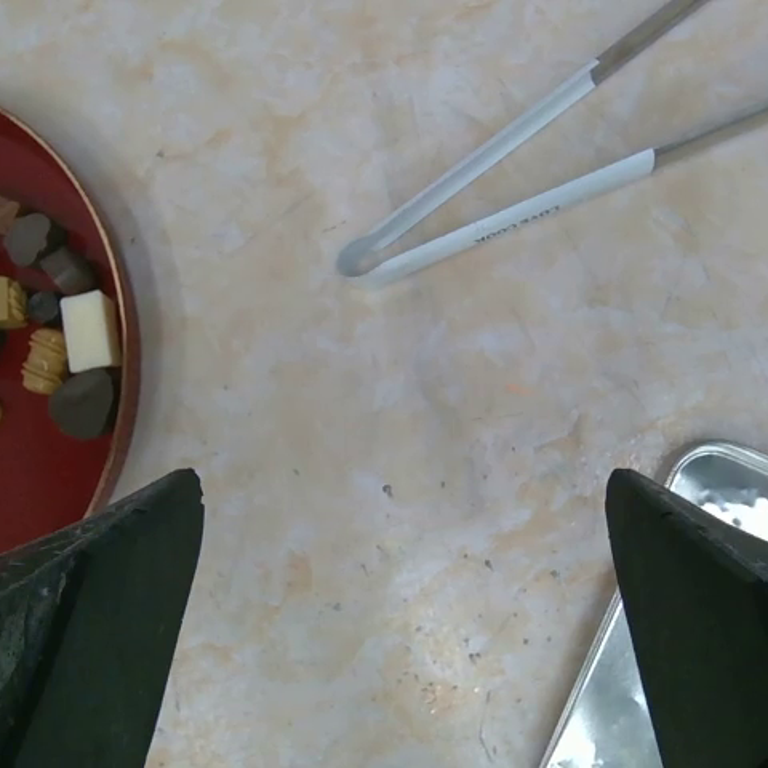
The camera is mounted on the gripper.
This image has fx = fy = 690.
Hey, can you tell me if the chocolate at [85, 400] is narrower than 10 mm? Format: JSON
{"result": false}
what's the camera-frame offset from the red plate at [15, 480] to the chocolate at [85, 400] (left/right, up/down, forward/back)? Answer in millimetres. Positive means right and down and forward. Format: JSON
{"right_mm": 46, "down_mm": -40, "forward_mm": -21}
